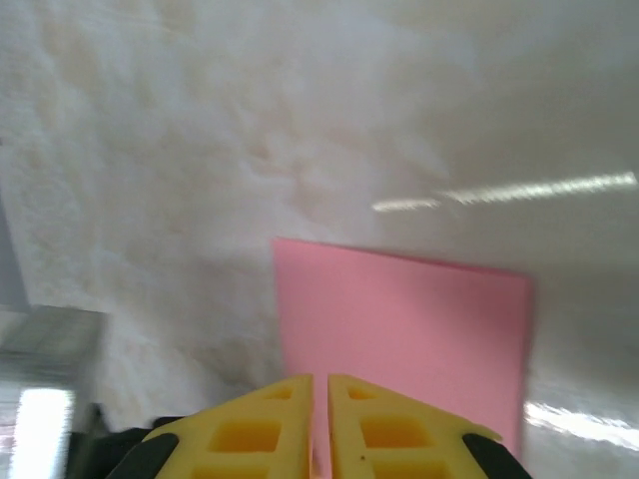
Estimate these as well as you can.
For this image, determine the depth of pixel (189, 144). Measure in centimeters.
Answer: 18.3 cm from the camera.
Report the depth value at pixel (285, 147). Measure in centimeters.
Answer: I'd estimate 14.1 cm.
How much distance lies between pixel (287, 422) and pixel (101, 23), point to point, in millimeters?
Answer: approx 249 mm
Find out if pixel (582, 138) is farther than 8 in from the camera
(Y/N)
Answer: N
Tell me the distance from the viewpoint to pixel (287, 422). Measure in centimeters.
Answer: Pixel (287, 422) sits about 6.7 cm away.
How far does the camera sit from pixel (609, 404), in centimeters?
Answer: 8.8 cm, roughly.
